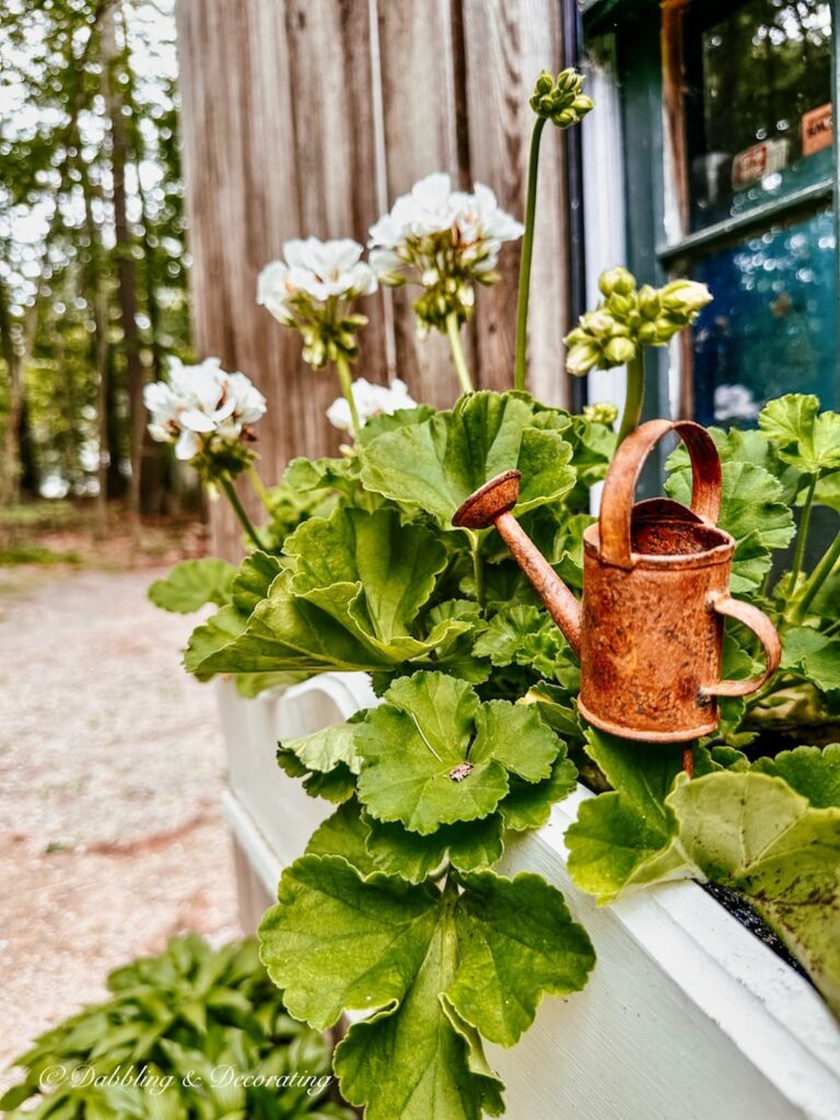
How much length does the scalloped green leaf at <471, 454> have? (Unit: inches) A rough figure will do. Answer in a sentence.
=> I'd put the scalloped green leaf at <471, 454> at 3 inches.
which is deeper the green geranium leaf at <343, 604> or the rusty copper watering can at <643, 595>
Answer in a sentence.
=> The green geranium leaf is more distant.
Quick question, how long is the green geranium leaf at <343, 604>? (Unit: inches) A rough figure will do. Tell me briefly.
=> About 4 inches.
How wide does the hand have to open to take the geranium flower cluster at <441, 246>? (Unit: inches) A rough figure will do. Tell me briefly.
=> 3 inches wide.
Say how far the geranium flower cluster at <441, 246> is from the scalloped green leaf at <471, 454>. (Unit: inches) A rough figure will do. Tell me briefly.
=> 4 inches
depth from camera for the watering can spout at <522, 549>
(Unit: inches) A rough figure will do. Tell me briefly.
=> 16 inches.
